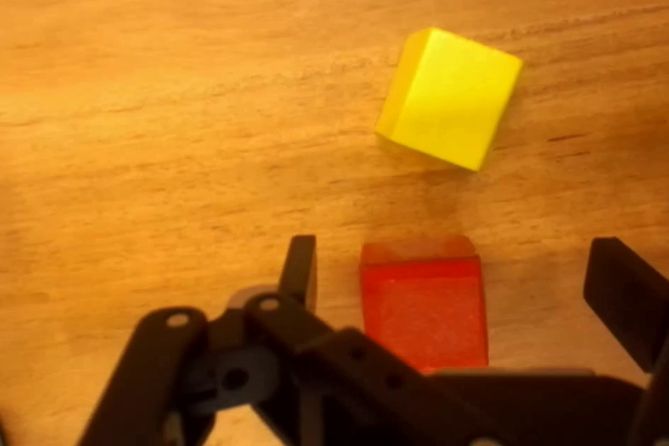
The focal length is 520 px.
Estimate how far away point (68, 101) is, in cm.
18.2
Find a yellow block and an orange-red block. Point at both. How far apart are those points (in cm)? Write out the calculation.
Yellow block: at (455, 75), depth ≈ 14.7 cm
Orange-red block: at (421, 275), depth ≈ 15.5 cm
Difference in the image plane ≈ 5.8 cm
Depth difference = 15.5 - 14.7 = 0.8 cm
Distance = sqrt(difference in the image plane^2 + depth difference^2) = sqrt(5.8^2 + 0.8^2) = 5.9 cm
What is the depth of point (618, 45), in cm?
16.9
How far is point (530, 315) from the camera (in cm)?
18.6
